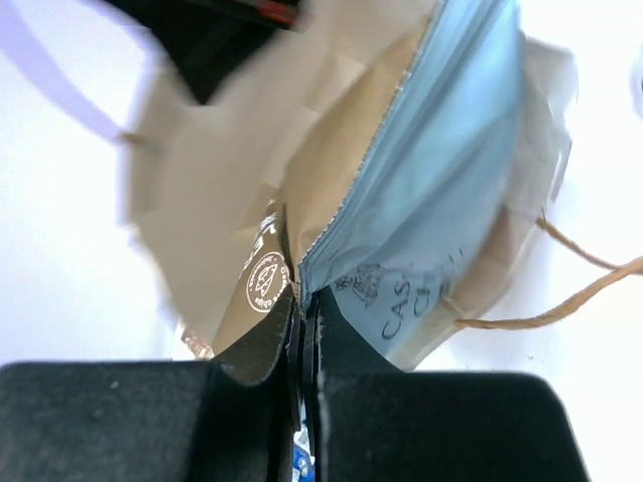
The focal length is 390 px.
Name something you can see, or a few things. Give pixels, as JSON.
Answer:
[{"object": "olive-brown packet", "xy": [256, 291]}, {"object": "pale blue packet", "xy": [442, 171]}, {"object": "loose cord handle", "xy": [566, 309]}]

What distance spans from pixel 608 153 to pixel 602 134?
20 millimetres

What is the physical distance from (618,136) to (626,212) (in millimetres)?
71

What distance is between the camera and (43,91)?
620 mm

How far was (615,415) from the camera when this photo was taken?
0.314 meters

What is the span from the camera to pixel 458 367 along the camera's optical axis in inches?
15.62

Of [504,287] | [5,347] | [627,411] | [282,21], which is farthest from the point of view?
[5,347]

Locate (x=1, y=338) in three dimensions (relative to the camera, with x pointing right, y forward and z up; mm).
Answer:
(-460, 546, -134)

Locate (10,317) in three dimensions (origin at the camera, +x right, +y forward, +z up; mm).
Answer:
(-456, 556, -106)

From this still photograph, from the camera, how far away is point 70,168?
2.095 feet

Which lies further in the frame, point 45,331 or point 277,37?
point 45,331

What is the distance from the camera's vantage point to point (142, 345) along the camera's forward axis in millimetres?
700

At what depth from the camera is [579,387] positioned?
0.331 metres

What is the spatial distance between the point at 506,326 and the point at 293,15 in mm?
331

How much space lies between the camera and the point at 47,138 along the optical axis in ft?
2.023

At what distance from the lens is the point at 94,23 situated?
0.694 metres

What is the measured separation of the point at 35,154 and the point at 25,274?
187mm

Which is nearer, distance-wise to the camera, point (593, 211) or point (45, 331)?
point (593, 211)
